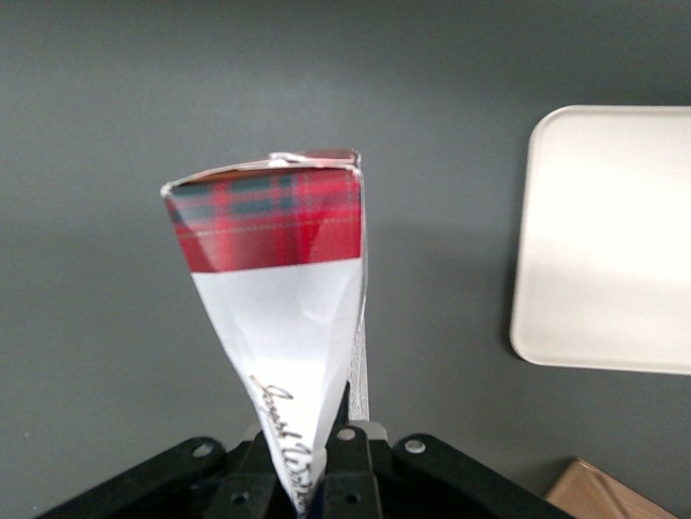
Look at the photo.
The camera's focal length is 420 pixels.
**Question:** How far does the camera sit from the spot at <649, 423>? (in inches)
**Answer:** 18.1 inches

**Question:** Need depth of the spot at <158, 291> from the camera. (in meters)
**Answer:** 0.490 meters

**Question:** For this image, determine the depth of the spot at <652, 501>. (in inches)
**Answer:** 18.7 inches

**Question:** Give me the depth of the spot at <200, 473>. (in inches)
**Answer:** 4.1 inches

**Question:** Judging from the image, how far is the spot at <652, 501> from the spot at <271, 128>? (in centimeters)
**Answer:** 59.4 centimeters

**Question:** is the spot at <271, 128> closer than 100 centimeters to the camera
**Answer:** yes

